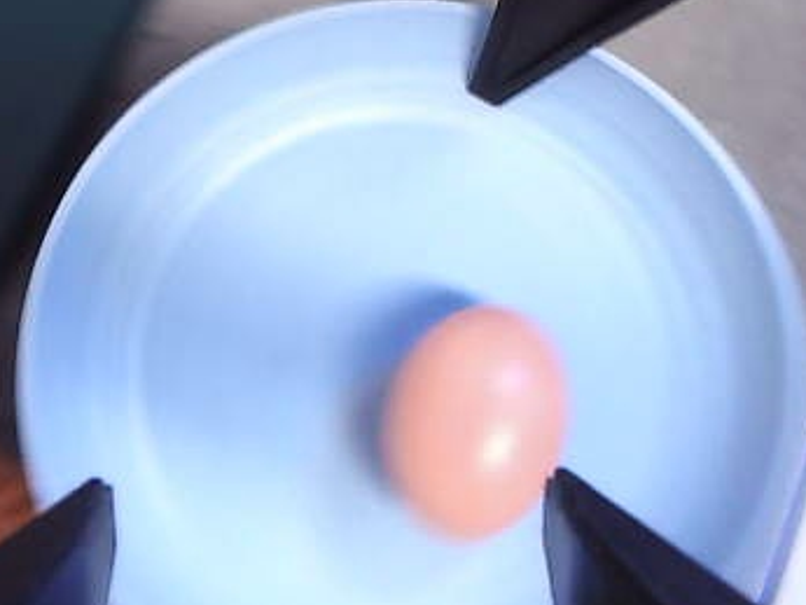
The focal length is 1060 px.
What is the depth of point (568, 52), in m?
0.27
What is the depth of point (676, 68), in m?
0.38
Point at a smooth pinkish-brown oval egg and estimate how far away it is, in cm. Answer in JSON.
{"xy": [473, 416], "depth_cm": 26.2}
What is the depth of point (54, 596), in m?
0.10
